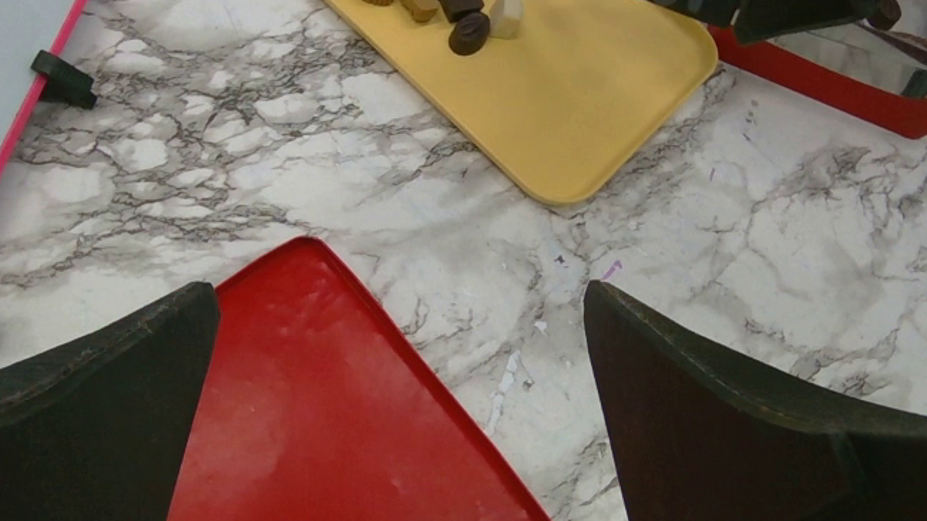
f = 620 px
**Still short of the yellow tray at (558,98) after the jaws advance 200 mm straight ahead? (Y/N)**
Y

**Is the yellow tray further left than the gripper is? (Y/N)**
N

